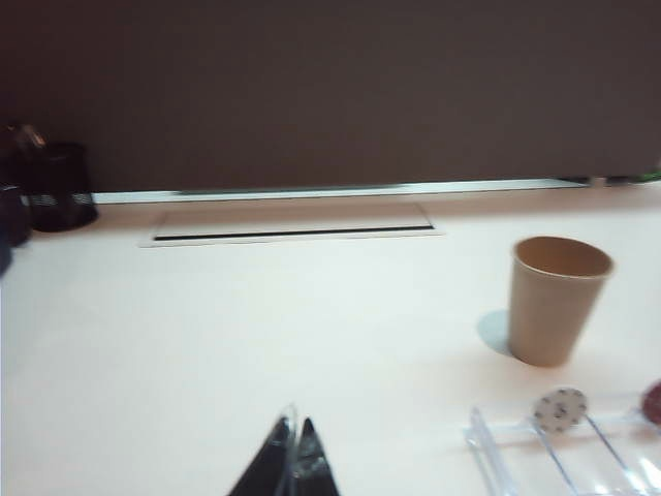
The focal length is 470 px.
distance camera to the cup located at <554, 288>: 0.35 metres
the cup located at <554, 288> span: 0.10 metres
